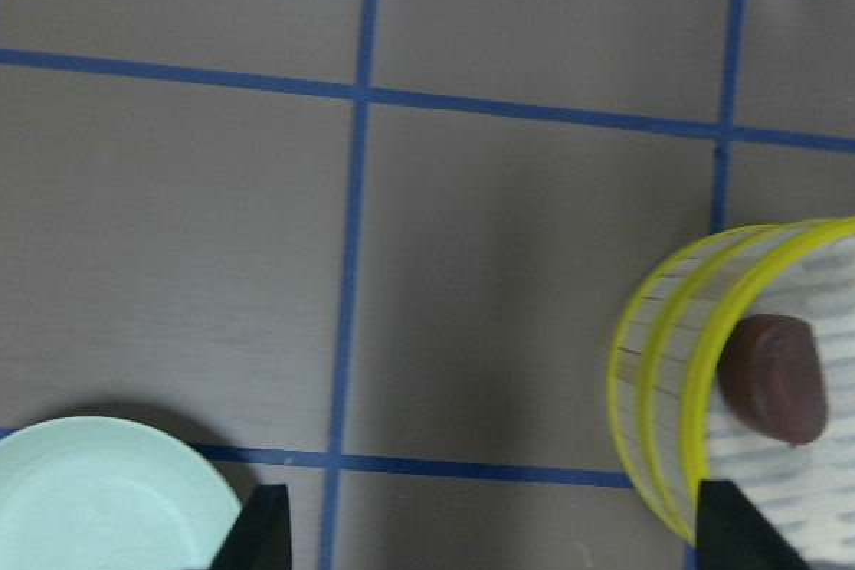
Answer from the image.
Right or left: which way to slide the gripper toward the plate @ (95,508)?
Left, as far as I can tell.
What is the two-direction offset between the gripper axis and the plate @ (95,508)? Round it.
You'd move 23 cm left and 13 cm down.
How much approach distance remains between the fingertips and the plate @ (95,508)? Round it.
Close to 25 cm.
